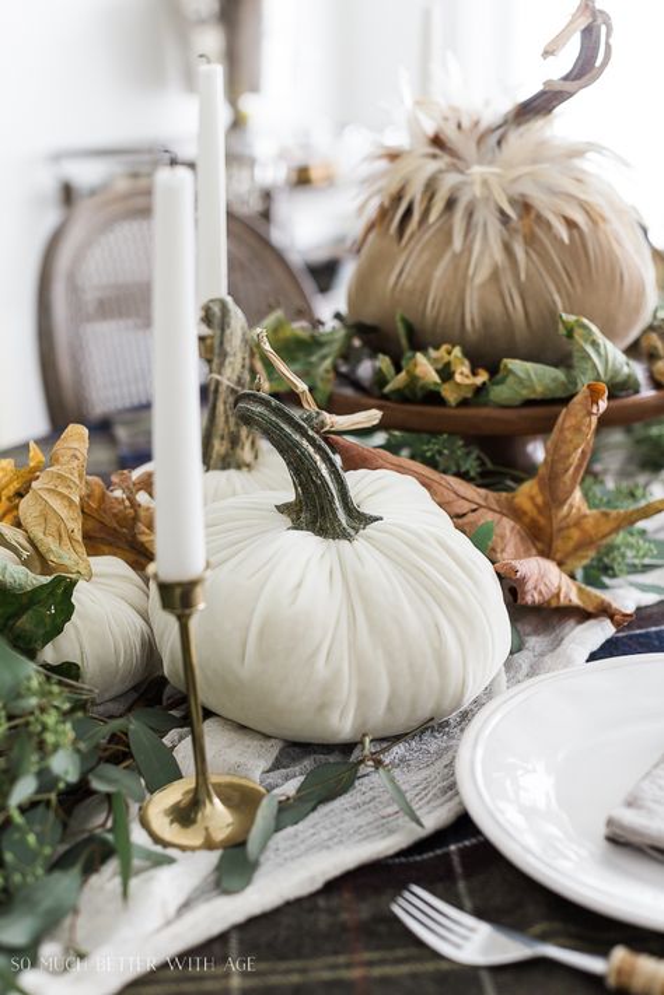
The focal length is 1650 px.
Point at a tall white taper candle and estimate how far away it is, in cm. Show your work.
Pixel: (175, 379)
Edge pixels: (173, 167), (181, 578)
Apparent size = √((181 - 173)² + (578 - 167)²) = 411 px
True size ≈ 17.5 cm
Depth = focal length × true size / apparent size = 1650 × 17.5 / 411 = 70.3 cm
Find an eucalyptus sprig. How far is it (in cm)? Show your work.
Pixel: (307, 803)
Edge pixels: (217, 868), (430, 722)
Apparent size = √((430 - 217)² + (868 - 722)²) = 258 px
True size ≈ 12.6 cm
Depth = focal length × true size / apparent size = 1650 × 12.6 / 258 = 80.6 cm
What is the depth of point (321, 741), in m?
0.863
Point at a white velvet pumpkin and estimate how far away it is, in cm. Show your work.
Pixel: (341, 610)
Edge pixels: (150, 613), (503, 610)
Apparent size = √((503 - 150)² + (613 - 610)²) = 353 px
True size ≈ 18.2 cm
Depth = focal length × true size / apparent size = 1650 × 18.2 / 353 = 85.1 cm
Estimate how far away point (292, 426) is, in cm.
87.5
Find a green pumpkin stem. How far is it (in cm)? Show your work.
Pixel: (227, 386)
Edge pixels: (224, 297), (229, 469)
Apparent size = √((229 - 224)² + (469 - 297)²) = 172 px
True size ≈ 10.6 cm
Depth = focal length × true size / apparent size = 1650 × 10.6 / 172 = 101.7 cm
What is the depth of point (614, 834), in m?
0.767
